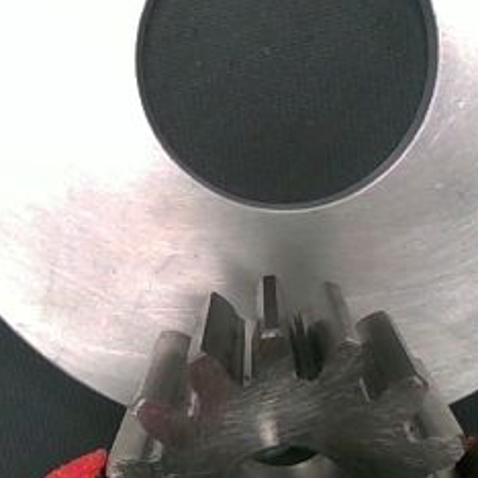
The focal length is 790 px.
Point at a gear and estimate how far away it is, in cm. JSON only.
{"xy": [280, 466], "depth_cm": 9.9}
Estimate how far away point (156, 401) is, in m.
0.083
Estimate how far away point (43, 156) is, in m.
0.133
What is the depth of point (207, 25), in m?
0.134
